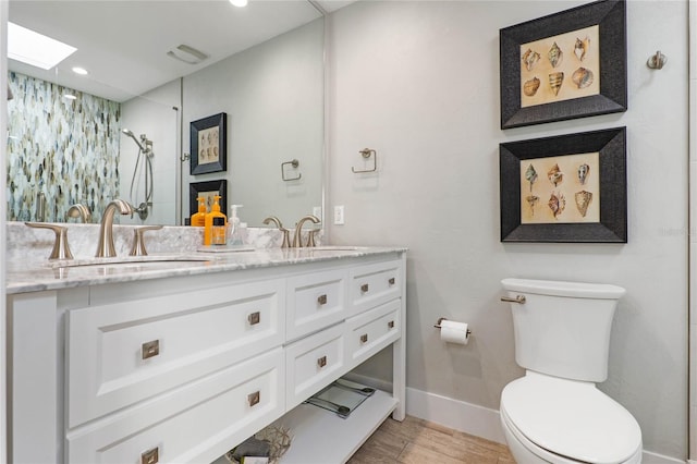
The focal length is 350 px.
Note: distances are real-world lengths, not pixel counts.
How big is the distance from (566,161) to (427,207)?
0.66m

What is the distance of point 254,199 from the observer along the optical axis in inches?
75.1

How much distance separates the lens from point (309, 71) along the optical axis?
2211 millimetres

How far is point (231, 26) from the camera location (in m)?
1.76

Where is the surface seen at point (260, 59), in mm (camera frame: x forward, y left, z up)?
(1951, 486, 957)

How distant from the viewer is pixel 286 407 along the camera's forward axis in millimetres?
1087

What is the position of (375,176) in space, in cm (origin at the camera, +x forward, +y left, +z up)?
(206, -16, 32)

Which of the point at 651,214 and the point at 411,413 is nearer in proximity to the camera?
the point at 651,214

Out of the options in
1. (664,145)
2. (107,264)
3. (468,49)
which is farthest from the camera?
(468,49)

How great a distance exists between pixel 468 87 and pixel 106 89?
1.58 meters

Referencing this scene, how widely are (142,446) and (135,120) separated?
1.14 metres

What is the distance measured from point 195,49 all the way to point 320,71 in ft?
2.80

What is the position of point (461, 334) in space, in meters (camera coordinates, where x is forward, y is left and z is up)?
(1.70, -0.54, -0.50)

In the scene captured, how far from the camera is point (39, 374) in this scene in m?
0.57

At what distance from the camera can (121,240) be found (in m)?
1.30

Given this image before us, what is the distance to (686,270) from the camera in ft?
4.37

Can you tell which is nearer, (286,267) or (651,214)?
(286,267)

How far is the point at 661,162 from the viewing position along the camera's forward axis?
4.50 feet

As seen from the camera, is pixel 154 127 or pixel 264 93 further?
pixel 264 93

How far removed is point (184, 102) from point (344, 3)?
4.17 feet

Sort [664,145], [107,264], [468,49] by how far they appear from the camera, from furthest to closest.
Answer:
[468,49] → [664,145] → [107,264]

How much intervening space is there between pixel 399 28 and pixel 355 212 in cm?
107

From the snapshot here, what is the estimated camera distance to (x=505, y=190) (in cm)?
166
